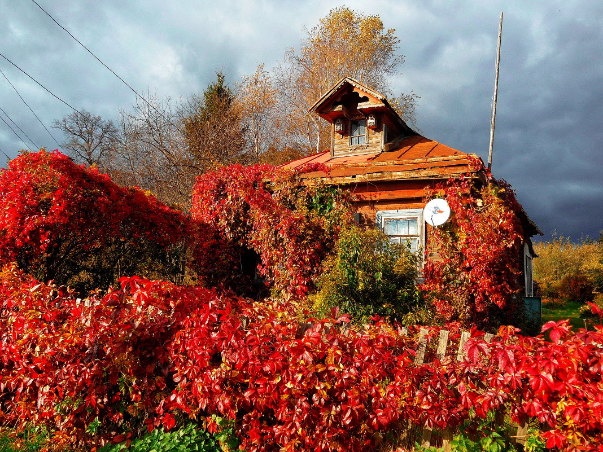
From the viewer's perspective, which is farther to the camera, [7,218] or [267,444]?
[7,218]

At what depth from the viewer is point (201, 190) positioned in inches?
395

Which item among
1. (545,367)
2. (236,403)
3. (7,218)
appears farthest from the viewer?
(7,218)

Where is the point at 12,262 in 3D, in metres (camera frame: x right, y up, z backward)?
(-4.30, -0.55, -5.95)

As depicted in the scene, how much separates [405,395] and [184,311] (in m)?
1.99

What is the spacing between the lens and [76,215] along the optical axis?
7566 mm

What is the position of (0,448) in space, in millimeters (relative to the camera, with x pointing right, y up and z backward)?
(-2617, -1936, -3477)

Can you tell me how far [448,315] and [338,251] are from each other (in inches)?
112

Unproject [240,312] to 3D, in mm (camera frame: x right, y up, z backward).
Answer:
(-566, -806, -3727)

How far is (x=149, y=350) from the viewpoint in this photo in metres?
3.42

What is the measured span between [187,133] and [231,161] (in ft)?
11.6

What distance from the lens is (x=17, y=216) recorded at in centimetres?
696

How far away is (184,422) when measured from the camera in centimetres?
345

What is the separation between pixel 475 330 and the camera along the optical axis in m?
3.17

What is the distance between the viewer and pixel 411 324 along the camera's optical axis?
5512mm

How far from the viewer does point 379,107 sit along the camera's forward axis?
36.4 feet

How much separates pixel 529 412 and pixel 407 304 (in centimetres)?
346

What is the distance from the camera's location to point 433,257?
8320 mm

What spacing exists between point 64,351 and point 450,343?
325 centimetres

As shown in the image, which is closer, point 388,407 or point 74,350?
point 388,407

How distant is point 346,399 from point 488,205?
6091mm

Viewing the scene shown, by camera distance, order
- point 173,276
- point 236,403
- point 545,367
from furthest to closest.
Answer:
1. point 173,276
2. point 236,403
3. point 545,367

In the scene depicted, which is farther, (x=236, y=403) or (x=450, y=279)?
(x=450, y=279)
